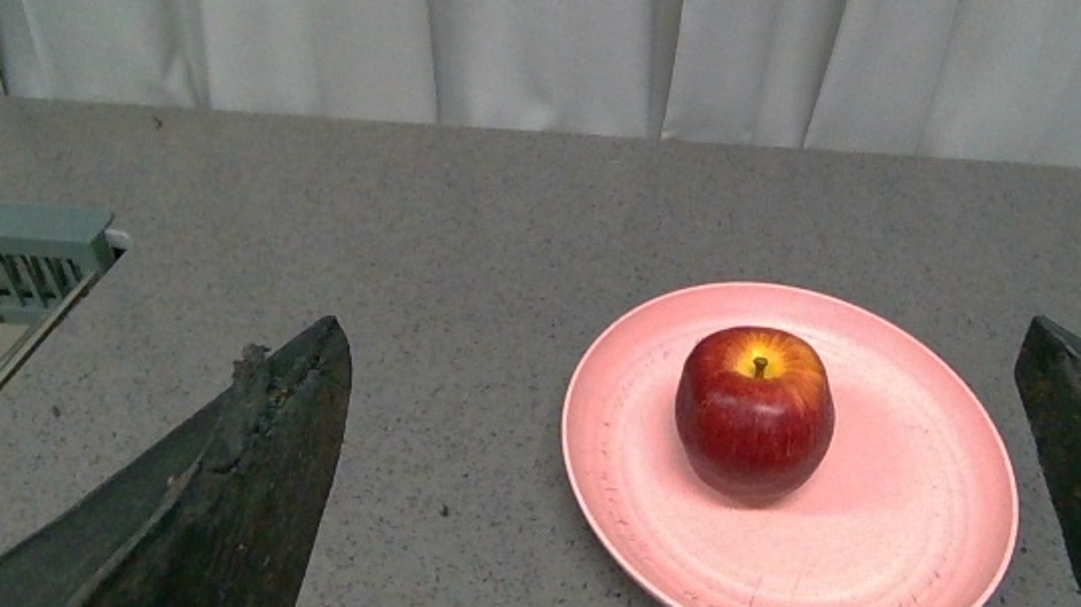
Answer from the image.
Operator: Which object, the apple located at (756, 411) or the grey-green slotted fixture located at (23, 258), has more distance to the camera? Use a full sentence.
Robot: Comparing how far the apple located at (756, 411) and the grey-green slotted fixture located at (23, 258) are from the camera, the farther is the grey-green slotted fixture.
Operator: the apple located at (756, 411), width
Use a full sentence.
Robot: From the image, the width of the apple located at (756, 411) is estimated at 7.2 centimetres.
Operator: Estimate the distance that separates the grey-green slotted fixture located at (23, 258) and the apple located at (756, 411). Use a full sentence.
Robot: The 3D distance between the grey-green slotted fixture located at (23, 258) and the apple located at (756, 411) comes to 52.3 centimetres.
